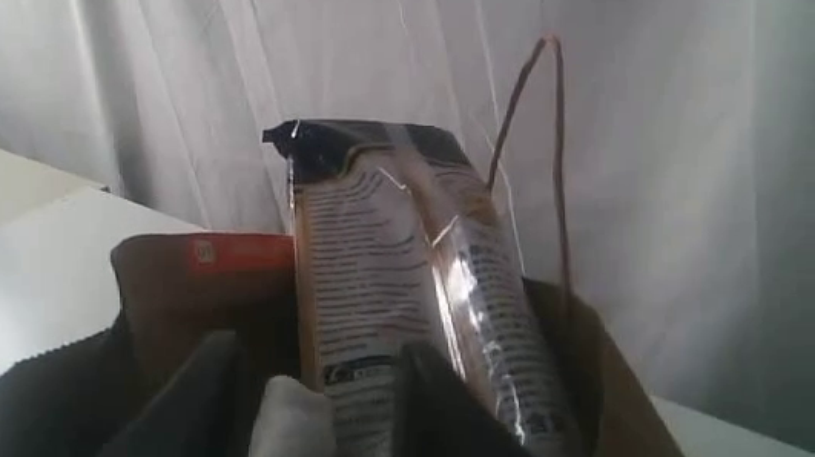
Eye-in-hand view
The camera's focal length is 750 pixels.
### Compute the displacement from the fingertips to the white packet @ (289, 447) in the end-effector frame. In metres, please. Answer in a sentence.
The move is 0.007m to the left, 0.053m down and 0.054m forward.

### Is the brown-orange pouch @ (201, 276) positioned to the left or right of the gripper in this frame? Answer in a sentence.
The answer is left.

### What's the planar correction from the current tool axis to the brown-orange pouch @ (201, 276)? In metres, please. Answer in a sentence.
The sideways and vertical offset from the gripper's axis to the brown-orange pouch @ (201, 276) is 0.039m to the left and 0.044m down.

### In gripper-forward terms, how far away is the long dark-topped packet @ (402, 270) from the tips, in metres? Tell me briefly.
0.135m forward.

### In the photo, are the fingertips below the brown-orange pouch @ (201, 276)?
Yes.

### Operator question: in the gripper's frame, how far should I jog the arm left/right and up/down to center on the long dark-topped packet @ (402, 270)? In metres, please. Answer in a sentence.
To line the gripper up with the long dark-topped packet @ (402, 270) in its own frame, it should move 0.030m to the right and 0.045m down.

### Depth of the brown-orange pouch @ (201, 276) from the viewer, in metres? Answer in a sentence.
I'd say 0.256m.

